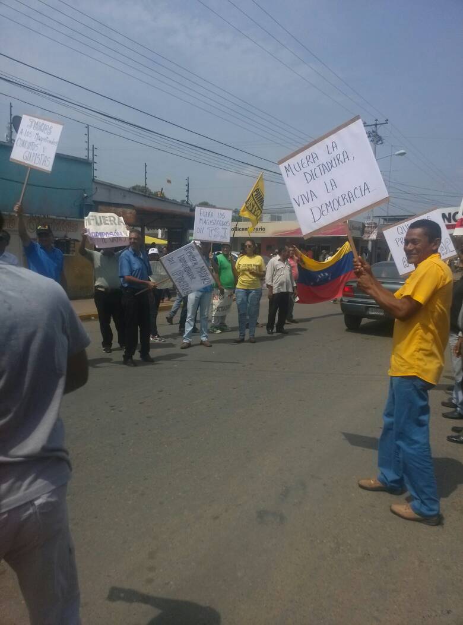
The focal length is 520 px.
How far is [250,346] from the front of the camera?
921 centimetres

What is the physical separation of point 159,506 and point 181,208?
2196 centimetres

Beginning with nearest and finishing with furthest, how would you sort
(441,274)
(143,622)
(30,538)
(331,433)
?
1. (30,538)
2. (143,622)
3. (441,274)
4. (331,433)

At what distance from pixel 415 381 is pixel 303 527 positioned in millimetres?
1153

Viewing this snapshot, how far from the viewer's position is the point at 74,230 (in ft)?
55.4

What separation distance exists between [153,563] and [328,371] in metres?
4.89

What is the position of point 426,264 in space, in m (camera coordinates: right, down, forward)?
(1.19, -0.30, 3.18)

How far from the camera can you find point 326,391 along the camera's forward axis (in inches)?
249

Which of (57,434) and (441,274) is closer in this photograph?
(57,434)

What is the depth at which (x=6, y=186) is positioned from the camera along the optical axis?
15.0 metres

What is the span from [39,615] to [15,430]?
0.62 metres

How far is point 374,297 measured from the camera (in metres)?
3.20

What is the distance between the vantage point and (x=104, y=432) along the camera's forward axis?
16.0ft

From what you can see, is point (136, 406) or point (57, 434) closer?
point (57, 434)

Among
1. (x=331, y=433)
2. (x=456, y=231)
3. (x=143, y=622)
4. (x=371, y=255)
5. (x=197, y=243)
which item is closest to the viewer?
(x=143, y=622)

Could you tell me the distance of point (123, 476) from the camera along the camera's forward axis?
155 inches

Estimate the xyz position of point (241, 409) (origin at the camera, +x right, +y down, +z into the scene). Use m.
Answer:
(0.11, 1.04, 5.57)

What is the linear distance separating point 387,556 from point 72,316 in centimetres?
232

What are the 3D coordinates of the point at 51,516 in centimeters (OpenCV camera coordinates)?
(-57, 64, 164)

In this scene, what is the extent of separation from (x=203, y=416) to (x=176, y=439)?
2.19 feet

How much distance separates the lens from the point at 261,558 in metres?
2.95

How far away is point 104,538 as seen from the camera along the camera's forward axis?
3.14 meters
